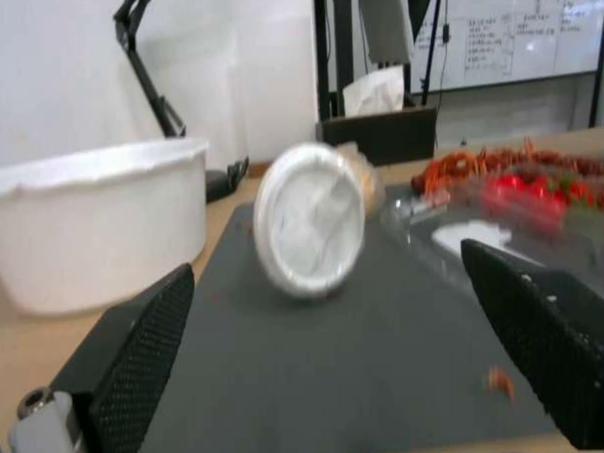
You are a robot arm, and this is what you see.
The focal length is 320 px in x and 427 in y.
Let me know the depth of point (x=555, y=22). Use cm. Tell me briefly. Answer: Point (x=555, y=22) lies at roughly 239.2 centimetres from the camera.
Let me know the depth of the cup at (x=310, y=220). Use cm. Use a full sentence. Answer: The cup at (x=310, y=220) lies at roughly 23.3 centimetres from the camera.
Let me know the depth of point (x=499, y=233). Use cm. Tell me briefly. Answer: Point (x=499, y=233) lies at roughly 29.3 centimetres from the camera.
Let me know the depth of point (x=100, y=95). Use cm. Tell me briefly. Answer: Point (x=100, y=95) lies at roughly 67.4 centimetres from the camera.
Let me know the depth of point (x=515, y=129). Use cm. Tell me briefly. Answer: Point (x=515, y=129) lies at roughly 276.4 centimetres from the camera.
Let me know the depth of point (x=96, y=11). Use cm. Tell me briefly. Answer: Point (x=96, y=11) lies at roughly 63.9 centimetres from the camera.
